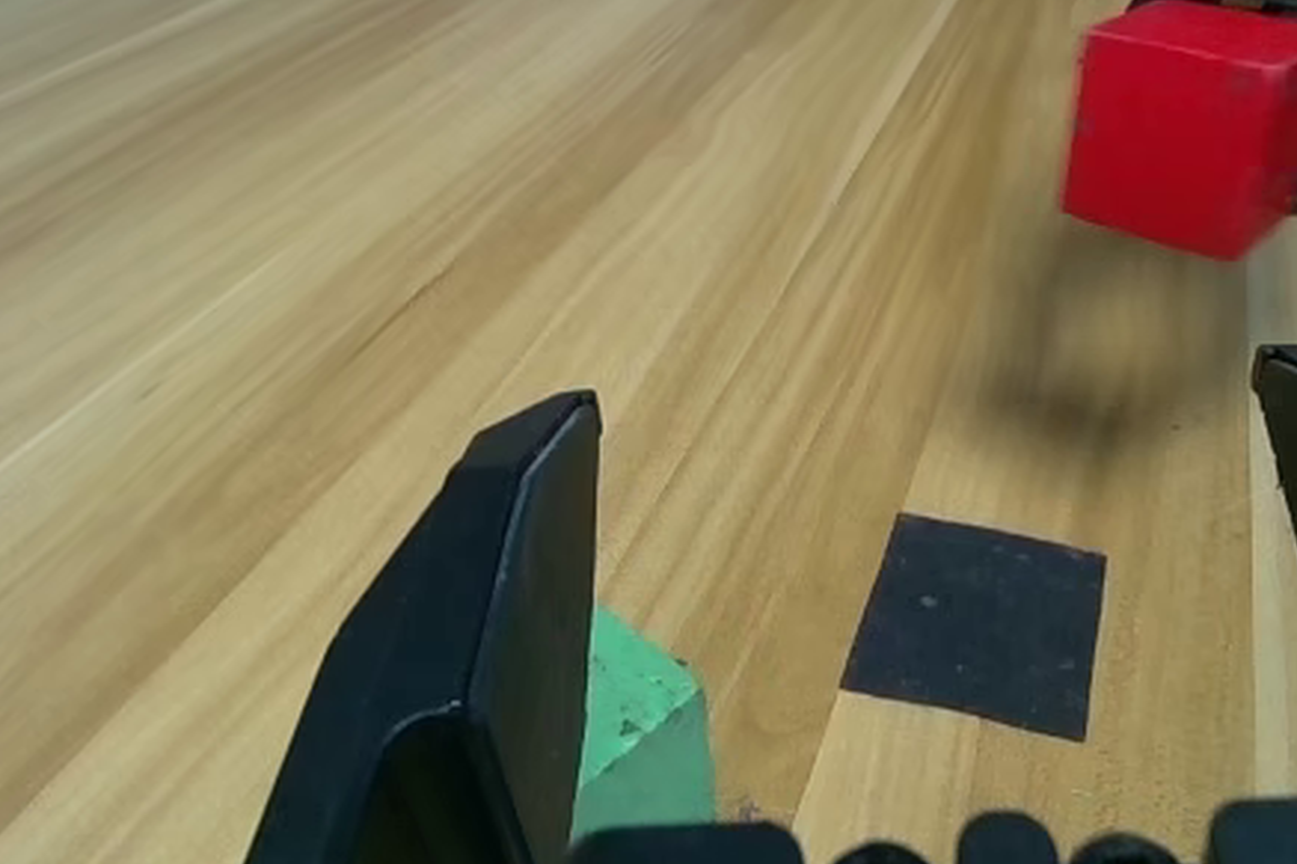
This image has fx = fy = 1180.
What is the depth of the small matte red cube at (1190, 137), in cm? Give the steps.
True span ≈ 5.0 cm
Edge pixels: (1165, 241), (1223, 8)
Apparent span = √((1223 − 1165)² + (241 − 8)²) = 240 px
Distance from the camera = focal length × true span ÷ apparent span = 1180 × 5.0 ÷ 240 = 24.6 cm
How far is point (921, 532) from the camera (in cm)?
27.1
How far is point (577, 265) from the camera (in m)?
0.373
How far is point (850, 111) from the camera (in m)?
0.474
